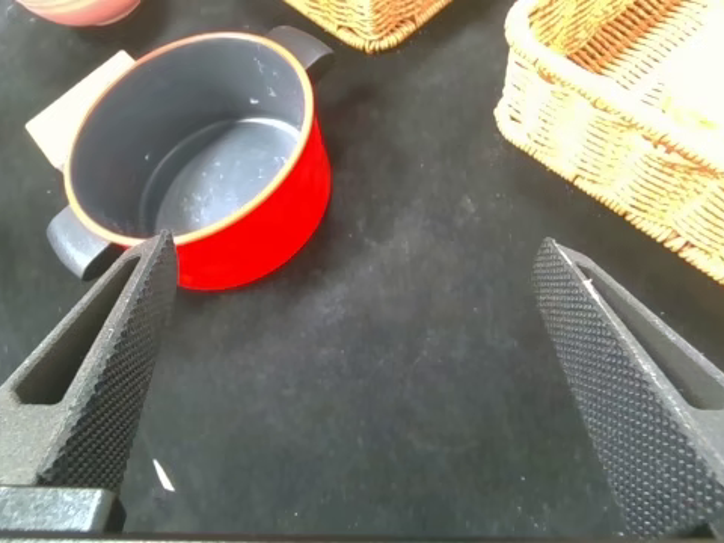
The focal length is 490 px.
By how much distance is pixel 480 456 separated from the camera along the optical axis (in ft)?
0.76

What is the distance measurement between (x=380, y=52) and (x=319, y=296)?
7.56 inches

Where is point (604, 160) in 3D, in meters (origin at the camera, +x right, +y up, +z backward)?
(0.120, 0.055, -0.255)

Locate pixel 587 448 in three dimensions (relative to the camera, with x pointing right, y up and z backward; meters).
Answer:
(0.100, -0.079, -0.226)

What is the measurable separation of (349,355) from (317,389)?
0.081ft

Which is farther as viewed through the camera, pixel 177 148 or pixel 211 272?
pixel 177 148

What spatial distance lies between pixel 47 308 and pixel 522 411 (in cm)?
29.1

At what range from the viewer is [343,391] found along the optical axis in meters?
0.25

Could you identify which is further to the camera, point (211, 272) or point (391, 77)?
point (391, 77)

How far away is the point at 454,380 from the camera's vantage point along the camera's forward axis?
0.811ft

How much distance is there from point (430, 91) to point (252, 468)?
0.841 ft

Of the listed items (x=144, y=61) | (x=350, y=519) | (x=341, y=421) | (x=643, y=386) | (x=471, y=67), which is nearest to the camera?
(x=643, y=386)

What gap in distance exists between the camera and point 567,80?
235 mm

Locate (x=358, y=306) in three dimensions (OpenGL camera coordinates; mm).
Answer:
(-3, -20, -271)

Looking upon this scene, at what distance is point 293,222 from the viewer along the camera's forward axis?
0.26m

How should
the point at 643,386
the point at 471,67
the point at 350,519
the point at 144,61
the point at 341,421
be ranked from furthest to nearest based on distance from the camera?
the point at 471,67 > the point at 144,61 > the point at 341,421 > the point at 350,519 > the point at 643,386

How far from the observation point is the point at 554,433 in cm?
23.1

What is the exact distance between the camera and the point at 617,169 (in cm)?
25.2

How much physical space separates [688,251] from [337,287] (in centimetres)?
17.6

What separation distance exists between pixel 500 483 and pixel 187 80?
0.967ft

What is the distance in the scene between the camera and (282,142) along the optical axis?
33.2cm

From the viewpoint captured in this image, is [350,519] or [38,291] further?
[38,291]

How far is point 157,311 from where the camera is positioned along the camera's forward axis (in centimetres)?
12.1
